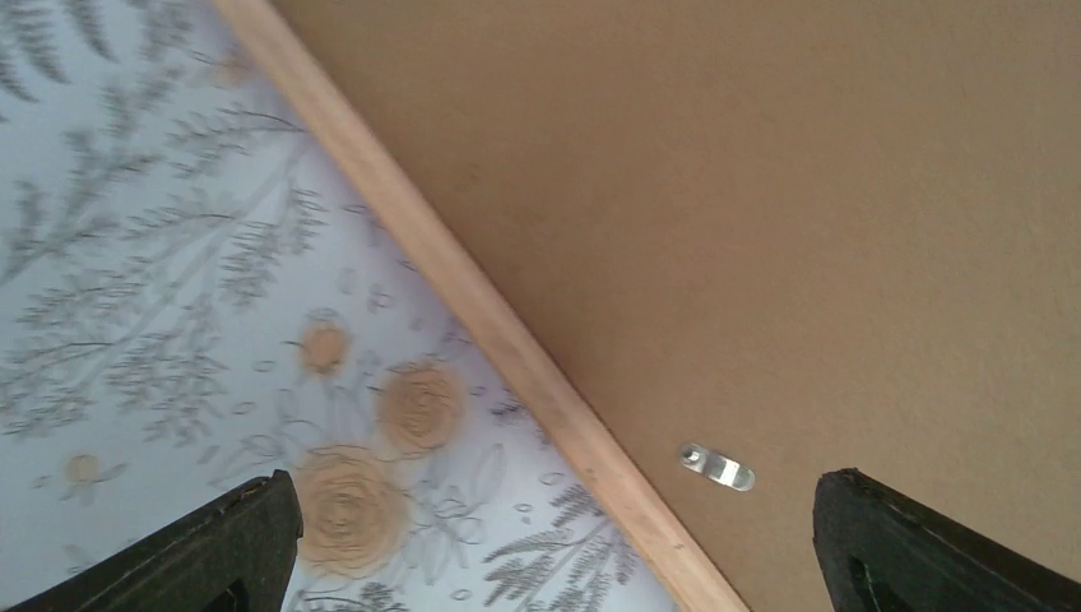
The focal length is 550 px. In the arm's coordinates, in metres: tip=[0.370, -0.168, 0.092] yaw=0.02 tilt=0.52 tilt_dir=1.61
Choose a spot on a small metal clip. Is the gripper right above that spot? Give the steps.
Small metal clip: at (704, 462)
Where the gripper would land: (556, 443)
Offset right in the picture ≈ 0.046 m
Offset up in the picture ≈ -0.008 m
Picture right, in the arm's axes = (cos(yaw), sin(yaw)) = (cos(0.02), sin(0.02)) = (1.000, 0.020)
Picture up, in the arm's axes = (-sin(yaw), cos(yaw)) = (-0.020, 1.000)
Move = offset right · picture right + offset up · picture up = 0.046 · (1.000, 0.020) + (-0.008) · (-0.020, 1.000) = (0.046, -0.007) m
Goal = tip + move = (0.370, -0.168) + (0.046, -0.007) = (0.416, -0.175) m
Distance to move = √(0.046² + (-0.007)²) = 0.047 m
Lined up (within 0.02 m)? 0.047 ≥ 0.02, so no
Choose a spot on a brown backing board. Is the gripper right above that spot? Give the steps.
Brown backing board: at (752, 190)
Where the gripper would land: (556, 443)
Offset right in the picture ≈ 0.065 m
Offset up in the picture ≈ 0.078 m
Picture right, in the arm's axes = (cos(yaw), sin(yaw)) = (cos(0.02), sin(0.02)) = (1.000, 0.020)
Picture up, in the arm's axes = (-sin(yaw), cos(yaw)) = (-0.020, 1.000)
Move = offset right · picture right + offset up · picture up = 0.065 · (1.000, 0.020) + 0.078 · (-0.020, 1.000) = (0.063, 0.079) m
Goal = tip + move = (0.370, -0.168) + (0.063, 0.079) = (0.433, -0.089) m
Distance to move = √(0.063² + 0.079²) = 0.101 m
Lined up (within 0.02 m)? 0.101 ≥ 0.02, so no
